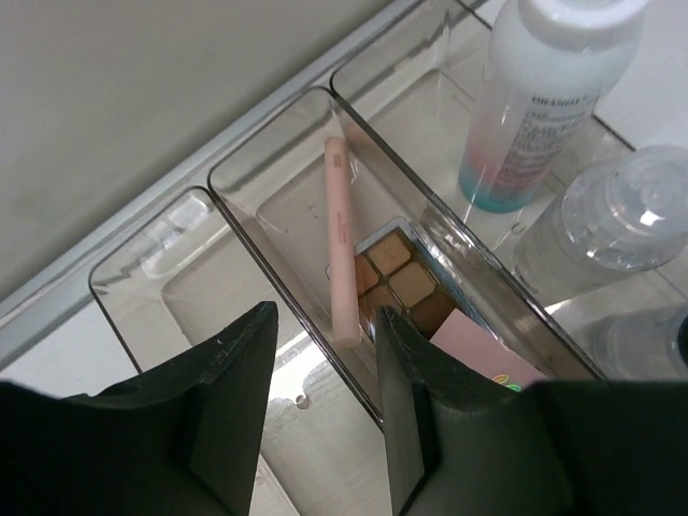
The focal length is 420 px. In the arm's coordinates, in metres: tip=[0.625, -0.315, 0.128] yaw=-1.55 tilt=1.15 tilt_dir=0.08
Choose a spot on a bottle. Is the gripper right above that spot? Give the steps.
Bottle: at (617, 225)
Going straight down, the gripper lands at: (342, 327)
Error right in the picture ~ 0.093 m
Error up in the picture ~ 0.021 m
Picture right, in the arm's axes = (cos(yaw), sin(yaw)) = (cos(-1.55), sin(-1.55)) = (0.021, -1.000)
Picture up, in the arm's axes = (-sin(yaw), cos(yaw)) = (1.000, 0.021)
Move = error right * picture right + error up * picture up = 0.093 * (0.021, -1.000) + 0.021 * (1.000, 0.021) = (0.023, -0.093) m
Target = tip + move = (0.625, -0.315) + (0.023, -0.093) = (0.648, -0.408) m
Length of the move = sqrt(0.023**2 + (-0.093)**2) = 0.096 m
Lined up (within 0.02 m)? 0.096 >= 0.02, so no
